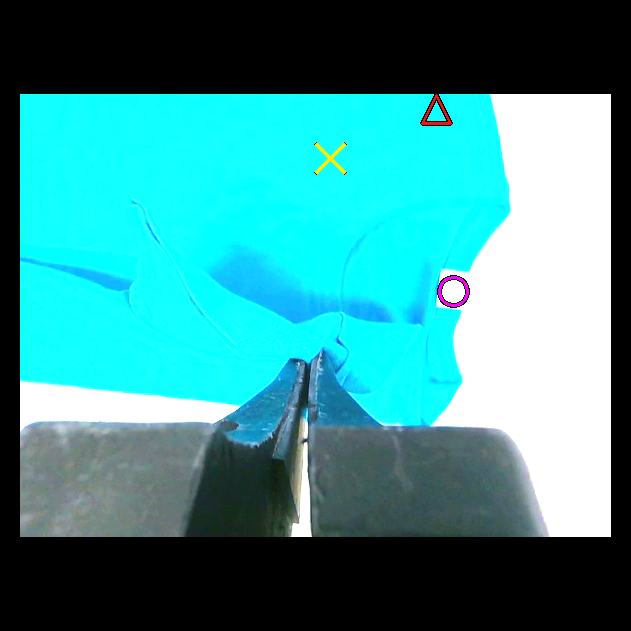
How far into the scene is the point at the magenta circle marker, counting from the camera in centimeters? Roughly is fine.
From where the picture was taken, the point at the magenta circle marker is about 28 centimetres away.
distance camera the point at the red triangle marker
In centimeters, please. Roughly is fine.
The camera depth at the point at the red triangle marker is 26 centimetres.
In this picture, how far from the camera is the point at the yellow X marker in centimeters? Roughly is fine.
The estimated depth of the point at the yellow X marker from the camera is 26 centimetres.
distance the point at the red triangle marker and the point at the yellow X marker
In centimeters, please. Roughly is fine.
The distance of the point at the red triangle marker from the point at the yellow X marker is about 9 centimetres.
